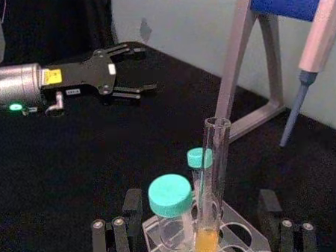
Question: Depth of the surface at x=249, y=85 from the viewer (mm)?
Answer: approximately 600 millimeters

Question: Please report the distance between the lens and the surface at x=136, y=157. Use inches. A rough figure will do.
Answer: approximately 18 inches

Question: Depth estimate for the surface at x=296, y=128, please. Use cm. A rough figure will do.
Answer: approximately 48 centimeters

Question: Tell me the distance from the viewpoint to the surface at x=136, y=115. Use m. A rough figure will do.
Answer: approximately 0.55 meters

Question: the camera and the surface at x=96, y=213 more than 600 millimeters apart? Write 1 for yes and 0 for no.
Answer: 0

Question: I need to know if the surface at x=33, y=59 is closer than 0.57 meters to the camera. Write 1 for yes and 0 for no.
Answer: 0

